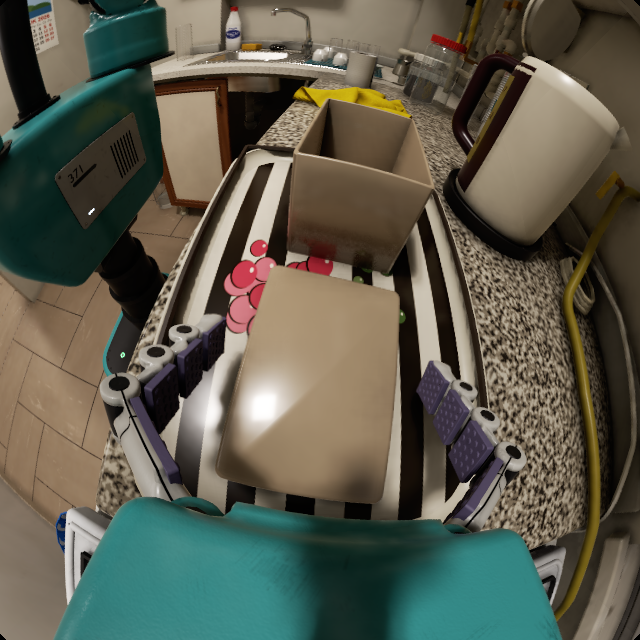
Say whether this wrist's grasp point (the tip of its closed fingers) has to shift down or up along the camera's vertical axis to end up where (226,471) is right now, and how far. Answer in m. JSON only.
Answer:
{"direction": "down", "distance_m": 0.064}

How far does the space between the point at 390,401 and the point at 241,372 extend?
93mm

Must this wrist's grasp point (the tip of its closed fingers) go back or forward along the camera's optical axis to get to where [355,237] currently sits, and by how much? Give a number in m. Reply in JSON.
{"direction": "forward", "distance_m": 0.050}

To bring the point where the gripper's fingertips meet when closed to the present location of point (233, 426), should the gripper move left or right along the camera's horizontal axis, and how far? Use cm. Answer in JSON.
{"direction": "left", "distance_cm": 5.3}

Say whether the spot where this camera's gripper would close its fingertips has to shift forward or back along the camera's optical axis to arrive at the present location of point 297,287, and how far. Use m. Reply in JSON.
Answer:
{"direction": "forward", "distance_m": 0.040}

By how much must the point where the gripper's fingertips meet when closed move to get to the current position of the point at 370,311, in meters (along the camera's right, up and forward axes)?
(0.031, 0.027, 0.039)

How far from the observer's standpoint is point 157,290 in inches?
22.43

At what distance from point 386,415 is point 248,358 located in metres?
0.09

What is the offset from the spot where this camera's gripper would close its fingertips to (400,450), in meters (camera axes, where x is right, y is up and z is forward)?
(0.051, -0.068, 0.016)

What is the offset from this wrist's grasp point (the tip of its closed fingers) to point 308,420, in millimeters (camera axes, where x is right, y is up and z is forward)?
(-11, -37, 0)

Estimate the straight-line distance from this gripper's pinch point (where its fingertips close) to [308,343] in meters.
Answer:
0.03

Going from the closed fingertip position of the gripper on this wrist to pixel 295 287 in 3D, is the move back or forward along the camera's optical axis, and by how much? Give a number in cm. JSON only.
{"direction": "forward", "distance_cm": 4.0}

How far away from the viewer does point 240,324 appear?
191 mm

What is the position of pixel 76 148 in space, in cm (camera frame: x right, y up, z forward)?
(-30.8, 21.7, 19.0)

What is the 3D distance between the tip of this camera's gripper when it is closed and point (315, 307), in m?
0.05

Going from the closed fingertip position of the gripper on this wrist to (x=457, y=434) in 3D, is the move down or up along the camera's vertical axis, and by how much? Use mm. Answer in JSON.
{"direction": "down", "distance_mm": 34}

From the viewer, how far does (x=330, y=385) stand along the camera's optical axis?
0.16 metres

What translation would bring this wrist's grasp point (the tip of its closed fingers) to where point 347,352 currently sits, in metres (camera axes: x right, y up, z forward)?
(0.014, 0.000, 0.023)

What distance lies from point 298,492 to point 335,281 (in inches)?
5.60

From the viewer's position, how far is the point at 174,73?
0.61m
